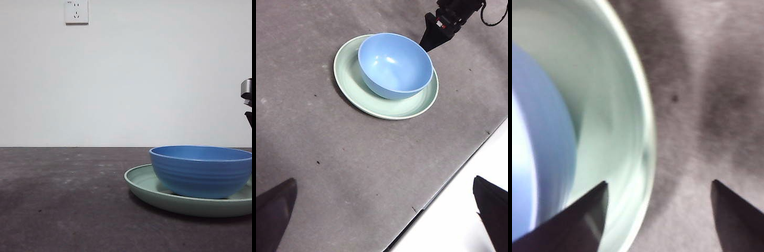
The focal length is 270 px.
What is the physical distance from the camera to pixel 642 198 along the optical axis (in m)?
0.143

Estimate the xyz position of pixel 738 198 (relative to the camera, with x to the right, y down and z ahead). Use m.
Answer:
(0.038, 0.027, 0.099)

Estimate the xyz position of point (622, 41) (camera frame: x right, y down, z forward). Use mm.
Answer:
(-7, -35, 113)

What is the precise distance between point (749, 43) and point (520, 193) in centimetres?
14.8

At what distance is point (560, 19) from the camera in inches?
6.05

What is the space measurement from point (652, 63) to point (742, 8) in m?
0.049

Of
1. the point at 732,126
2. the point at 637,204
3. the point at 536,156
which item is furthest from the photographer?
the point at 637,204

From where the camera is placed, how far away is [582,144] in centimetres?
16.0

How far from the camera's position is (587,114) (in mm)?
156

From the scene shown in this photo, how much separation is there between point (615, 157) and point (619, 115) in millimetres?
24

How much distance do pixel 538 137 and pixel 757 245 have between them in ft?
0.264

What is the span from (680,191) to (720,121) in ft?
0.140

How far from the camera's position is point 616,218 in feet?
0.510

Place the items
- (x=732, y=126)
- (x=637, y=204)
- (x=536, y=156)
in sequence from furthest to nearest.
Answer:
1. (x=637, y=204)
2. (x=732, y=126)
3. (x=536, y=156)

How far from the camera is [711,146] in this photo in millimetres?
131

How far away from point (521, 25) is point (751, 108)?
0.139 m

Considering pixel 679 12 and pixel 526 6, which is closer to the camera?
pixel 679 12

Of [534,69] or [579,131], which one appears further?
[579,131]

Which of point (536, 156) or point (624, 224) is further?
point (624, 224)

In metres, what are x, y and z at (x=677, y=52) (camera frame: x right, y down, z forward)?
(0.020, -0.036, 0.131)

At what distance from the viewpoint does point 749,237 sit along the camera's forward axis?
0.078 meters

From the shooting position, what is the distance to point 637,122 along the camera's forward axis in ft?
0.473

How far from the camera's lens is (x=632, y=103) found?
14.4 centimetres
